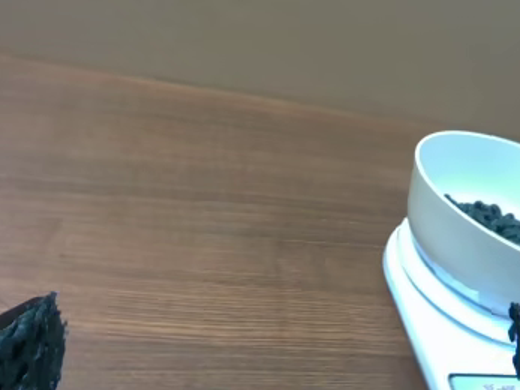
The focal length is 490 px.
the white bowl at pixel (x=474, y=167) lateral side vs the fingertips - Right.
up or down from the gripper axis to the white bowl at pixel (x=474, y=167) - Down.
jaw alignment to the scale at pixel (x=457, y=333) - Right: 10 cm, down: 17 cm.
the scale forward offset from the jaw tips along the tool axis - 16 cm.
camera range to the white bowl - 41 cm.
